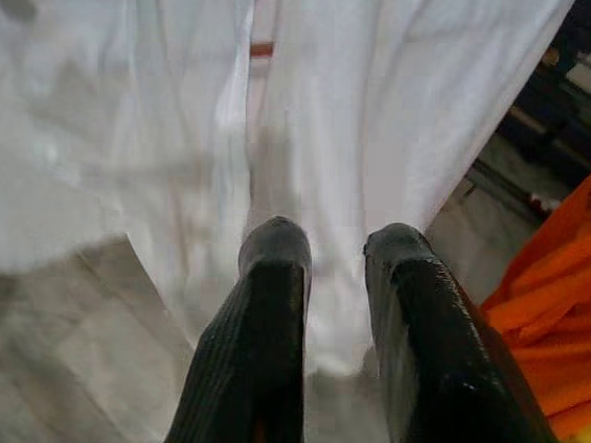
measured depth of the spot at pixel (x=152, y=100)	11 in
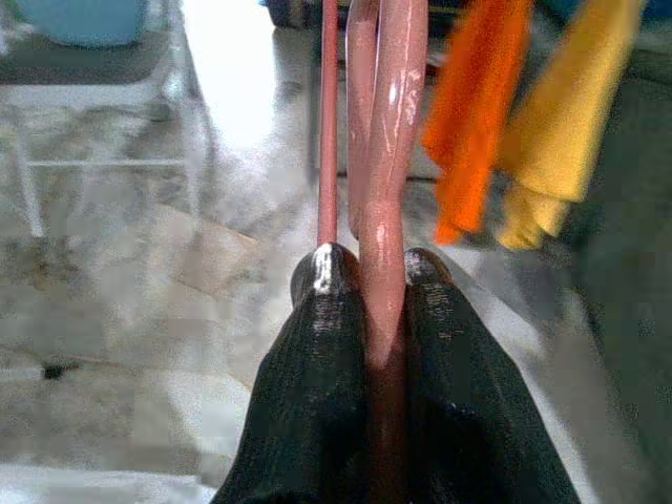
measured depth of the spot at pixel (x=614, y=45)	21 in
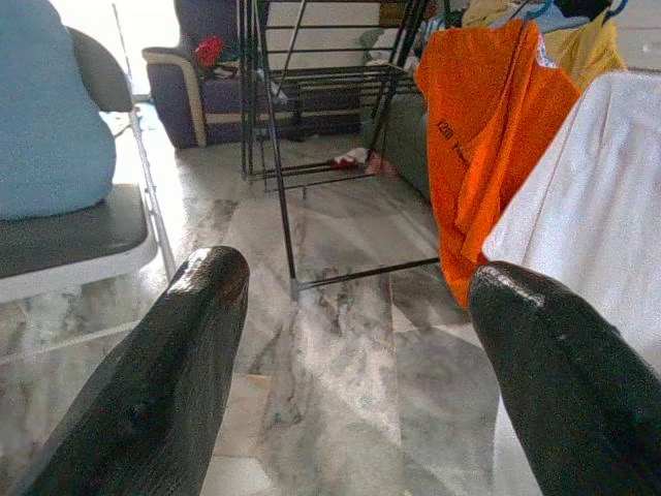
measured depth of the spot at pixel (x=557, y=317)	3 in
